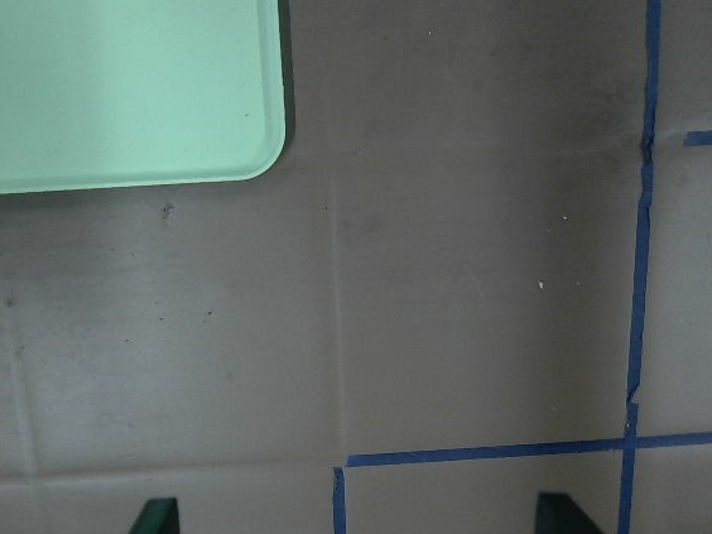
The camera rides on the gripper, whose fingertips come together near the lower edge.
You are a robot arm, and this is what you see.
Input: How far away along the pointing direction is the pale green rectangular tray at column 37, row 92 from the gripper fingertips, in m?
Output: 0.266 m.
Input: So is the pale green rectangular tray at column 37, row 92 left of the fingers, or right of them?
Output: Left.
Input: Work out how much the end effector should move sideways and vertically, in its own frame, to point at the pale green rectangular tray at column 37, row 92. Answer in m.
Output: 0.205 m left / 0.178 m up.
